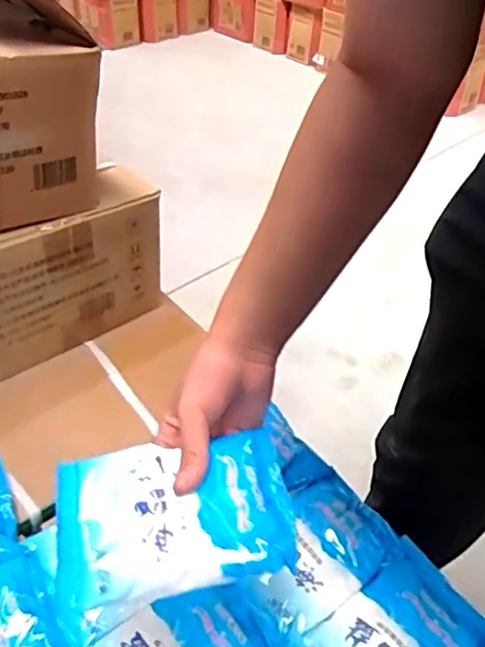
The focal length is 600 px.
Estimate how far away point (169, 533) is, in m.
0.416
